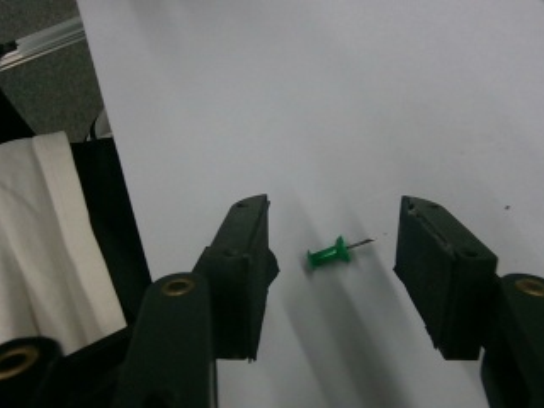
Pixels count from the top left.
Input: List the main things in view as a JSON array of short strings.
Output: ["green pushpin", "black gripper jaws", "white surface", "cream-colored cloth", "grey floor"]
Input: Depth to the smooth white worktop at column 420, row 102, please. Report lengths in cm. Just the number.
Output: 14
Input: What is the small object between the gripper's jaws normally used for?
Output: It is used to pin paper or notes to a board or wall.
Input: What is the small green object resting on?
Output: On the white surface
